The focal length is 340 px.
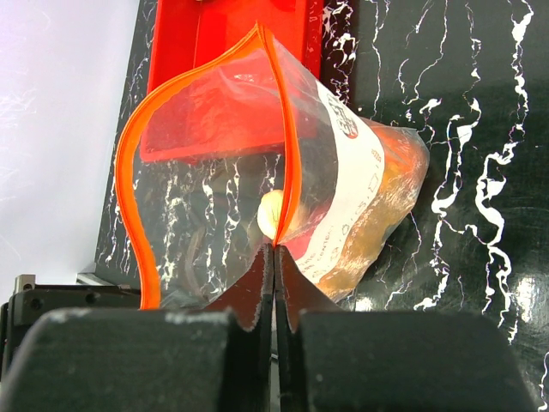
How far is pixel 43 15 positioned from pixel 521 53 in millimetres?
779

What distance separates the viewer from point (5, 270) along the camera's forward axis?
2.077ft

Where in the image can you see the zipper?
[129,172]

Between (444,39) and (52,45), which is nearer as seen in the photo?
(444,39)

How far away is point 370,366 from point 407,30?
1.446ft

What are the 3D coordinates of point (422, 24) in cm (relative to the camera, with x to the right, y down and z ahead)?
(16.3, -20.9, 37.5)

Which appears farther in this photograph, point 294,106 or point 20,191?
point 20,191

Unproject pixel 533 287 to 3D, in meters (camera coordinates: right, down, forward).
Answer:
(0.224, 0.069, 0.291)

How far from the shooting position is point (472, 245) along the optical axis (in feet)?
1.05

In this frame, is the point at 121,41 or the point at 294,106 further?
the point at 121,41

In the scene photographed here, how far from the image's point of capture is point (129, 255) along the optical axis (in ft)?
2.11

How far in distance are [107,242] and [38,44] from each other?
1.313 feet

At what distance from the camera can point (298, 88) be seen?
0.15 metres

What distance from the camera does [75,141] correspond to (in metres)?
0.70

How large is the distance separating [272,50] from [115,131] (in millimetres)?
724

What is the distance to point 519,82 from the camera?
0.32 meters

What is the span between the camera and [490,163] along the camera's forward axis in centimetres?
32.1

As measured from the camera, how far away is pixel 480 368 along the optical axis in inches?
1.19
